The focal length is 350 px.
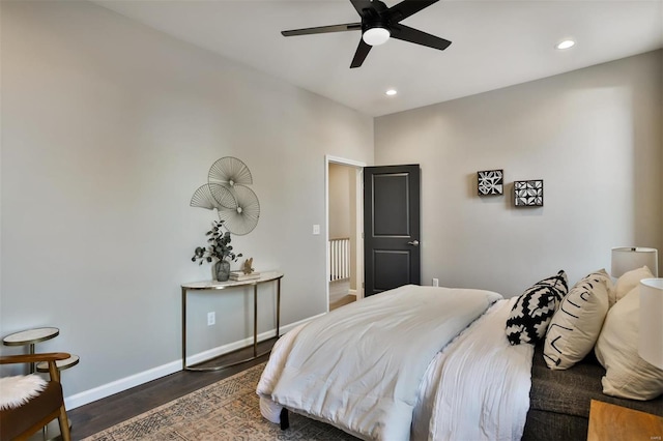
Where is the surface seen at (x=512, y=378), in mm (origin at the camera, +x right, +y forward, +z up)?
(752, 1447, -657)

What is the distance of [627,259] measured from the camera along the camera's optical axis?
2662mm

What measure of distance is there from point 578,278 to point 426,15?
3110 mm

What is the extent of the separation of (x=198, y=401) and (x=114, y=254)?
4.02 feet

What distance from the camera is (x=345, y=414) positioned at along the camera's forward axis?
65.2 inches

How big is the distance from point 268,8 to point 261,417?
112 inches

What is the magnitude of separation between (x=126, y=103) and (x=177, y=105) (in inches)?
16.2

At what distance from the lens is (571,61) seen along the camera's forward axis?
3529 mm

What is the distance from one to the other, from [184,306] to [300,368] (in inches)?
59.4

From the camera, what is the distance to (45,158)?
226 cm

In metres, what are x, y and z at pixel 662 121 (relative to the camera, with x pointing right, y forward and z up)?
(3.15, 3.32, 0.94)

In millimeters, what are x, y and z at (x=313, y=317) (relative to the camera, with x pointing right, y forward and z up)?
(-223, 4285, -1193)

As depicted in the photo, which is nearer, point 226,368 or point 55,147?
point 55,147

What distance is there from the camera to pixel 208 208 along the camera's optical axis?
10.5ft

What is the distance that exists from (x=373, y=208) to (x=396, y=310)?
2899mm

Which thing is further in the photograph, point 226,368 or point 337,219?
point 337,219

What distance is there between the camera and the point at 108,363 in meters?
2.54

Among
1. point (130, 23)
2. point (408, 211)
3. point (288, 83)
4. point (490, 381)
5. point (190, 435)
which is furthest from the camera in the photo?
point (408, 211)

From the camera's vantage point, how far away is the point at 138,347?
2.71 meters

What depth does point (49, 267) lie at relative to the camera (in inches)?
89.6

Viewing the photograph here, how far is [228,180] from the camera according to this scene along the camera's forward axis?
133 inches

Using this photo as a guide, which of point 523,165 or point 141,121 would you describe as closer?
point 141,121

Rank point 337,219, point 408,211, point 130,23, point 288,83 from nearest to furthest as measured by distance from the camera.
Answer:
point 130,23 < point 288,83 < point 408,211 < point 337,219
